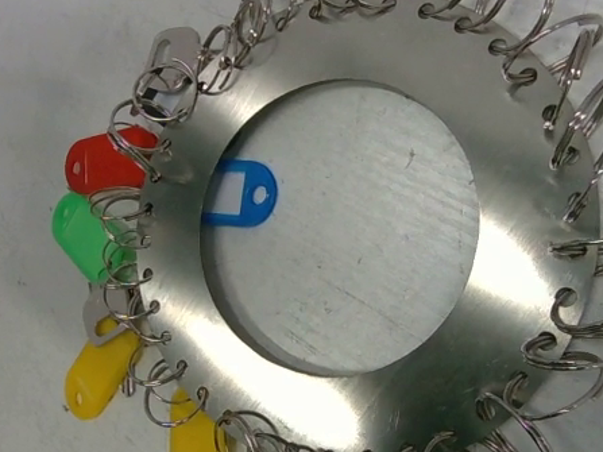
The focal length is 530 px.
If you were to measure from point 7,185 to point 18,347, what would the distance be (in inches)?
2.81

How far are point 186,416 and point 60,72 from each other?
148mm

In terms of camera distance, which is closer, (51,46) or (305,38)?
(305,38)

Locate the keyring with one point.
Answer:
(528,296)

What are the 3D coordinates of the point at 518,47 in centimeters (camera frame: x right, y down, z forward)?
(5.2, -4.2, 13.0)

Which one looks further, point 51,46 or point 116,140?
point 51,46

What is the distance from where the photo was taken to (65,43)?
0.22m

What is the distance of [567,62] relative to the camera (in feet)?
0.41

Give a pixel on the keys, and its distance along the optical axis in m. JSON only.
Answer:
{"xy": [85, 235], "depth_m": 0.186}

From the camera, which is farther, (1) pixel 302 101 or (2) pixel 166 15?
(2) pixel 166 15

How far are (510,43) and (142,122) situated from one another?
124 mm

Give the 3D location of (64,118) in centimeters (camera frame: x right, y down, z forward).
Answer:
(-9.6, -4.4, 21.4)

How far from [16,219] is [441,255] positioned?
183mm

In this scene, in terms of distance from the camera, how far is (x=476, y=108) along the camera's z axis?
135 mm

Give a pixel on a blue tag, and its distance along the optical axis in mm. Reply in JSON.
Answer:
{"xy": [240, 193], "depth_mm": 166}

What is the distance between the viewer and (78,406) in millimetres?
189

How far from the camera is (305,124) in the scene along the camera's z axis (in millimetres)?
159

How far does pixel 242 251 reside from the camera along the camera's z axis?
0.17m

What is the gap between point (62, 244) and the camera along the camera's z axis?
19.1cm

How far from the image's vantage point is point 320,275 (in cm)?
15.4
